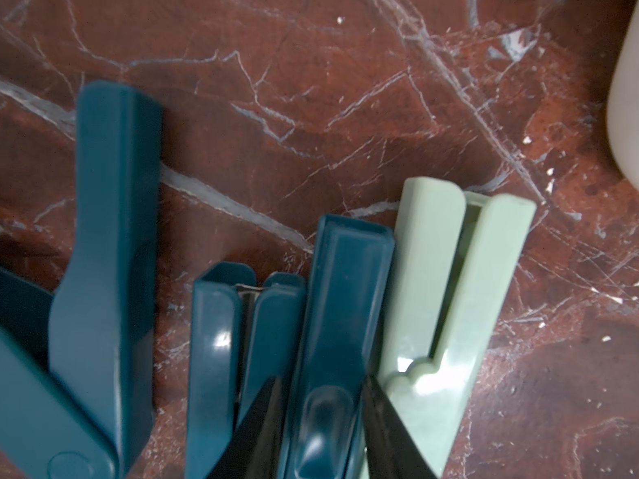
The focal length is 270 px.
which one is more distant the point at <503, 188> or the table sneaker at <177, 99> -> I'd need a view that shows the table sneaker, and this one doesn't.
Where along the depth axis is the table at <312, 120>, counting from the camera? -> The depth is 10 cm.
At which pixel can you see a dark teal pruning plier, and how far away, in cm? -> <348, 289>, 8 cm
